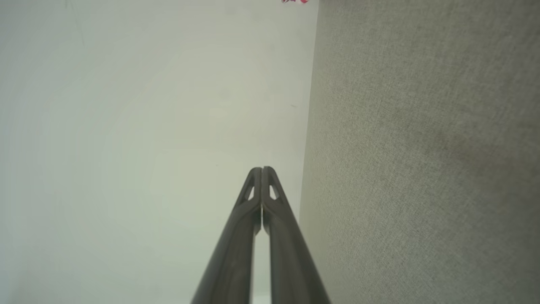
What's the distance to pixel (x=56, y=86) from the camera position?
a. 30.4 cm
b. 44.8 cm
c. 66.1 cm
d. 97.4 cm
a
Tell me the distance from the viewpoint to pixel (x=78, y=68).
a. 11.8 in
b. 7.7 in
a
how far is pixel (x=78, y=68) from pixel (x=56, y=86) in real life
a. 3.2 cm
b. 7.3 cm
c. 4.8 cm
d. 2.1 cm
c
